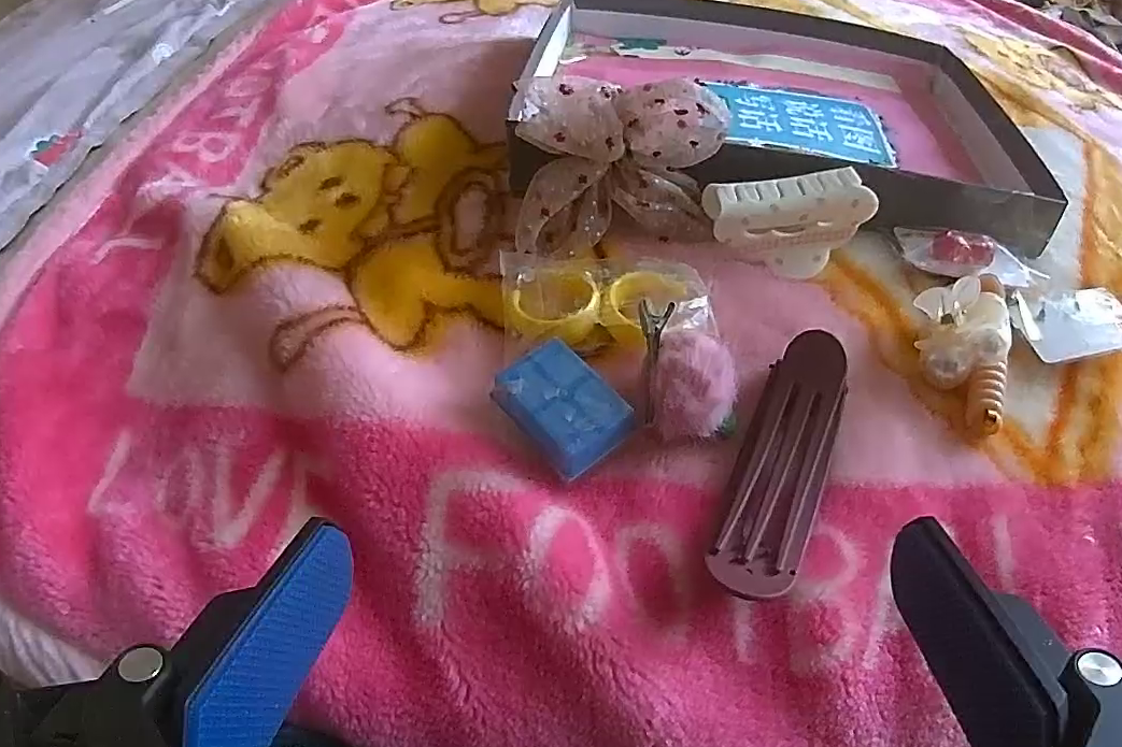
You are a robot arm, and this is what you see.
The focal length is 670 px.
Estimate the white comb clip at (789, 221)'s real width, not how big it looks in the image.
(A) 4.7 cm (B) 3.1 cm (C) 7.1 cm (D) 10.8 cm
A
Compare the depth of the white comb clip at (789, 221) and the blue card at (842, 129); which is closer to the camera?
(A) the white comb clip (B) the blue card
A
